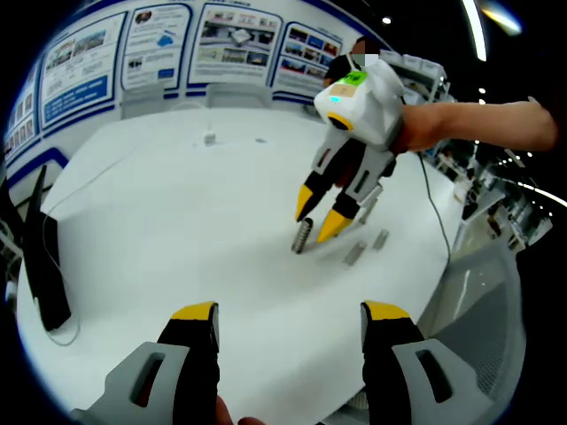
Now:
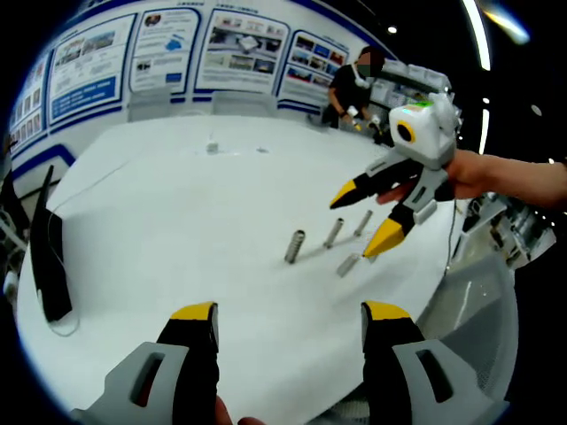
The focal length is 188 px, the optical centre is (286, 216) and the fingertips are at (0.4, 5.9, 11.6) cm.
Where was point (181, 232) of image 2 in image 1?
[179, 227]
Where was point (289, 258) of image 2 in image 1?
[296, 248]
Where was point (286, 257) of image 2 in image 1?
[293, 247]
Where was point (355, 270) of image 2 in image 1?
[362, 258]
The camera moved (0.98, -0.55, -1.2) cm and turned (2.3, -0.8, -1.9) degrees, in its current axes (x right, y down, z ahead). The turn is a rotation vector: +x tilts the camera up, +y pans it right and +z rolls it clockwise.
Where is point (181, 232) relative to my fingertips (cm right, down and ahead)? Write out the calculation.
Same point in image 1: (179, 227)
Lens distortion: too large to triangulate
Depth ≈ 25.6 cm
Right of the camera ≈ -16.1 cm
Down from the camera ≈ 2.4 cm
Offset = (right, down, depth) - fingertips = (-16.1, 2.4, 25.6) - (0.4, 5.9, 11.6) = (-16.5, -3.5, 14.0) cm
Would the fingertips close on that exact spot? no
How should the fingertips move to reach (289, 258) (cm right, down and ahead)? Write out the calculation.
Same point in image 1: (296, 248)
Lens distortion: small
With the camera's turn undone = (296, 248) rotated by (-2.3, 0.8, 1.9) degrees = (298, 256)
Disparity in x = 298 - 289 = 9 px, too small to triangulate
Depth ≈ 25.9 cm
Right of the camera = (x - centre x) · depth / focal length = (289 - 286) · 25.9 / 188 = 0.4 cm
Down from the camera = (y - centre y) · depth / focal length = (258 - 216) · 25.9 / 188 = 5.8 cm
Offset = (right, down, depth) - fingertips = (0.4, 5.8, 25.9) - (0.4, 5.9, 11.6) = (0.0, -0.1, 14.3) cm
Would the fingertips close on that exact spot? no
